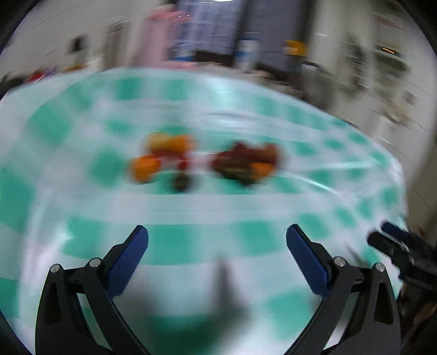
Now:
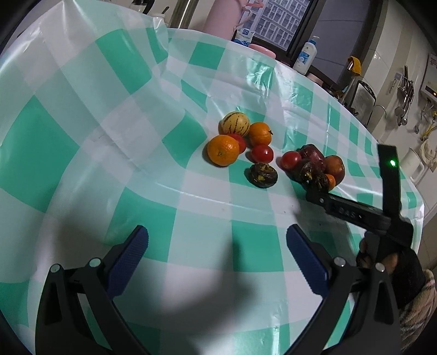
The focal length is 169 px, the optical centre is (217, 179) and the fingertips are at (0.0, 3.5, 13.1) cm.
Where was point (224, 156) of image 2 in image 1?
[142, 173]
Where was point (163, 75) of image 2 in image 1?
[90, 120]
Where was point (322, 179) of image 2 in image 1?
[255, 170]
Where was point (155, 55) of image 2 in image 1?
[80, 105]
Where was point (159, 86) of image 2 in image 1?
[82, 132]
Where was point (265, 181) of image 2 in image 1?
[187, 185]
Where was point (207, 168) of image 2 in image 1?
[133, 186]
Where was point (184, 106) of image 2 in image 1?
[108, 140]
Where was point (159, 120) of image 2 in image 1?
[85, 159]
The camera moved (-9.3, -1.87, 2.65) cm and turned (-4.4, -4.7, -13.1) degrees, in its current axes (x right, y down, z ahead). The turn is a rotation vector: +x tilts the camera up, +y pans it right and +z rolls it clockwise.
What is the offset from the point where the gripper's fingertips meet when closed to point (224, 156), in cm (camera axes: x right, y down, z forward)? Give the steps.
In image 1: (142, 173)
Lens distortion: too large to triangulate
Depth ~ 21.1 cm
Right of the camera = (x - centre x) * depth / focal length = (224 - 217) * 21.1 / 169 = 0.9 cm
Down from the camera = (y - centre y) * depth / focal length = (156 - 179) * 21.1 / 169 = -2.9 cm
From the fingertips = (right, down, depth) - fingertips = (0.9, -2.9, 21.1) - (0.0, 3.5, 13.1) = (0.9, -6.4, 8.0) cm
Would the fingertips close on that exact spot? no
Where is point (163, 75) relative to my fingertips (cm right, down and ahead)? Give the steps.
In image 1: (90, 120)
Lens distortion: too large to triangulate
Depth ~ 19.5 cm
Right of the camera ~ -7.5 cm
Down from the camera ~ -14.6 cm
From the fingertips = (right, down, depth) - fingertips = (-7.5, -14.6, 19.5) - (0.0, 3.5, 13.1) = (-7.5, -18.1, 6.4) cm
Would the fingertips close on that exact spot? no
